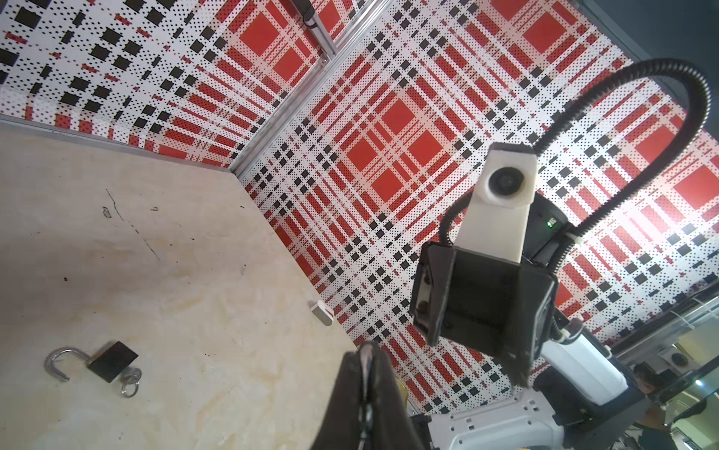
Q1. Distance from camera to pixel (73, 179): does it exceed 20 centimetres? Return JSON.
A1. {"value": true}

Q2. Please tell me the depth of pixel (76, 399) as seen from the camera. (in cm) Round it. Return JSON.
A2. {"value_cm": 26}

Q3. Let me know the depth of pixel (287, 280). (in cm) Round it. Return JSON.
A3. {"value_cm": 65}

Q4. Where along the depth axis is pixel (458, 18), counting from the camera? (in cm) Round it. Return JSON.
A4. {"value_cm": 67}

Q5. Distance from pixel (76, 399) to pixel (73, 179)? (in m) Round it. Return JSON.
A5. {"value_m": 0.31}

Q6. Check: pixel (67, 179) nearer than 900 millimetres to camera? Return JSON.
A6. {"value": true}

